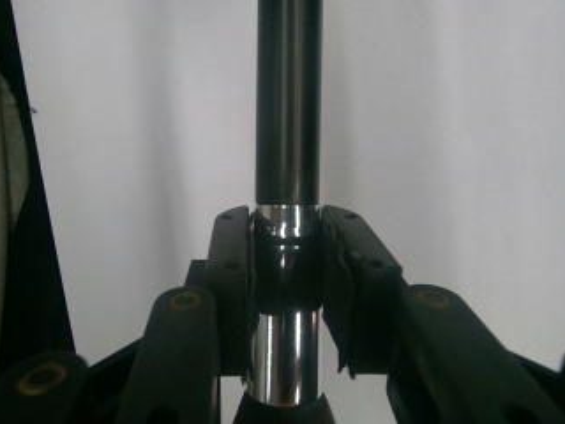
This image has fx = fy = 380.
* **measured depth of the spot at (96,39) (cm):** 18.2
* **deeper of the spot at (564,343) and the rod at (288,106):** spot at (564,343)
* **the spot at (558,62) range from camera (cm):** 21.3
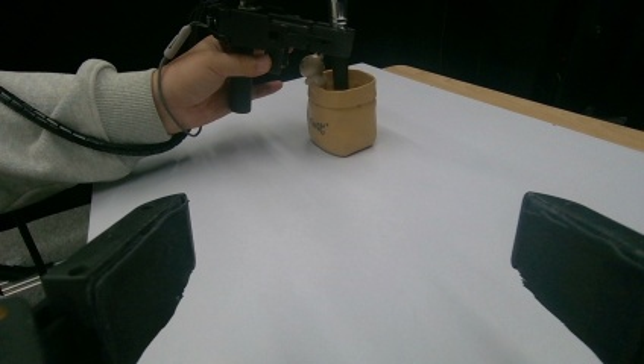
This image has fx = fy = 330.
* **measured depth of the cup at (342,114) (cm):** 34.0
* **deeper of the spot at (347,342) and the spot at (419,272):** spot at (419,272)
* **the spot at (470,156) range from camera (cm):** 34.6
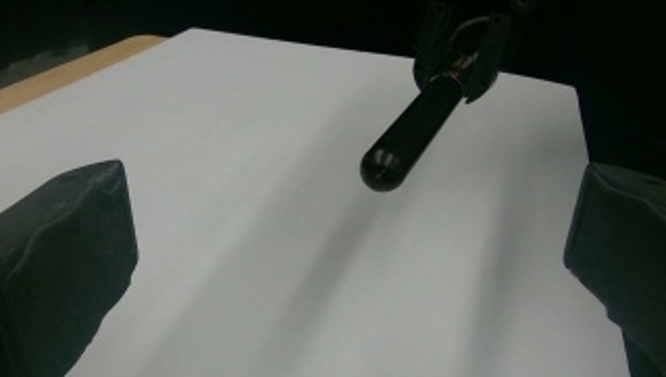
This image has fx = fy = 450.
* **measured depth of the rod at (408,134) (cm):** 16.7
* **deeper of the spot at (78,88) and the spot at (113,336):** spot at (78,88)
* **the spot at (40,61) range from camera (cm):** 214.4
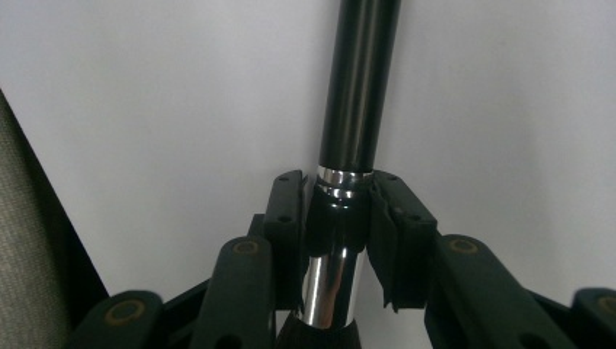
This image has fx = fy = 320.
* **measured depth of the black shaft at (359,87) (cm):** 7.5
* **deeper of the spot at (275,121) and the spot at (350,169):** spot at (275,121)
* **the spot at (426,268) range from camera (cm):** 7.2
